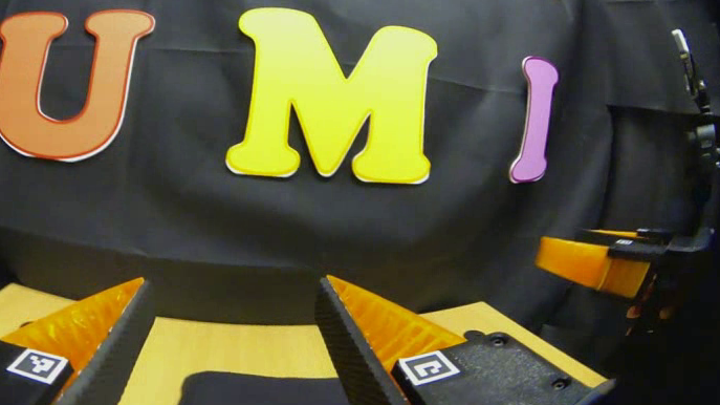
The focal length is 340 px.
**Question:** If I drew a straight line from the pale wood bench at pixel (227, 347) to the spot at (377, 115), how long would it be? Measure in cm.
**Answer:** Around 37.3cm, point to point.

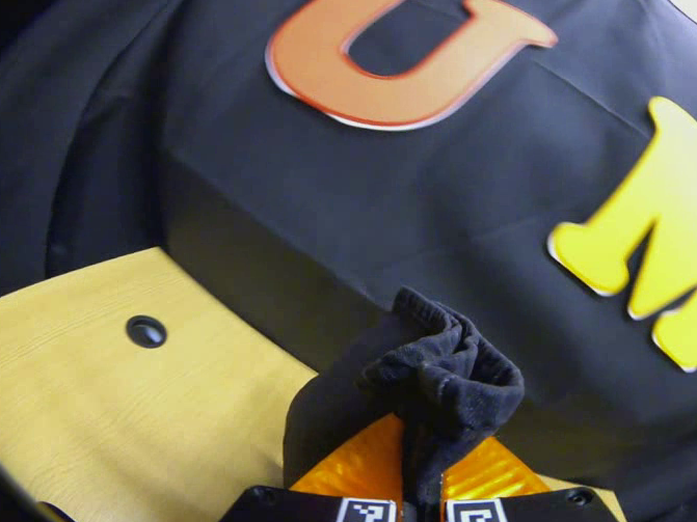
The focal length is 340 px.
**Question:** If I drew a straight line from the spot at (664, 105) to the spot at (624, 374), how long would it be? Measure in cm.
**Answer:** Around 43.7cm, point to point.

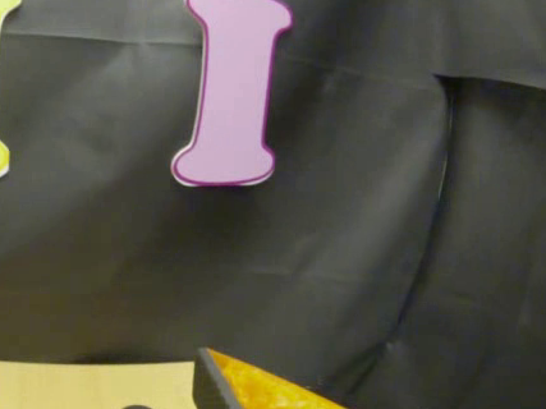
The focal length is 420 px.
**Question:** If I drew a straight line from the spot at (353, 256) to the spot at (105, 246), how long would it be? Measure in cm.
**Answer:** Around 49.5cm, point to point.

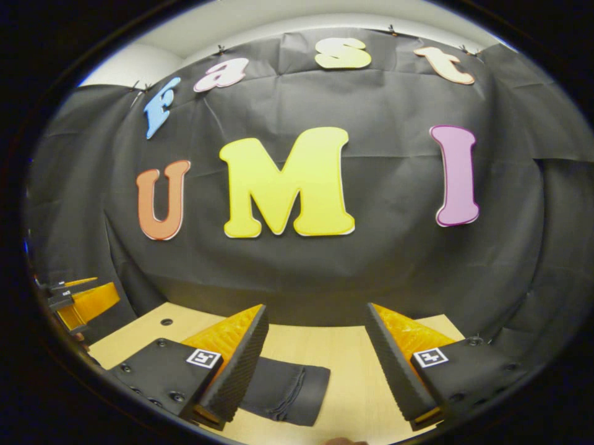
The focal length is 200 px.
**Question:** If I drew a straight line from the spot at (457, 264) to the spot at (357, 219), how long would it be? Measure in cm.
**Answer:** Around 38.3cm, point to point.

